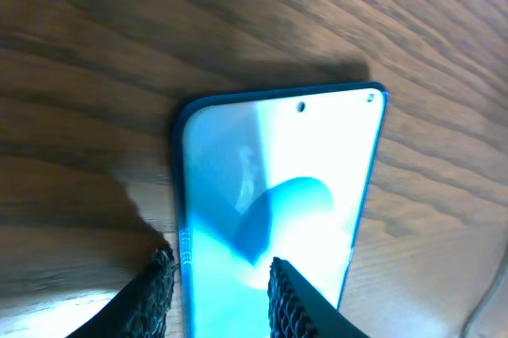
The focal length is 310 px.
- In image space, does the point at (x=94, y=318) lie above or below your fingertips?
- below
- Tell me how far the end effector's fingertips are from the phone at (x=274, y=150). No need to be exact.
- 4 cm
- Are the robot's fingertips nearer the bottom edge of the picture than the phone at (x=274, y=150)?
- yes
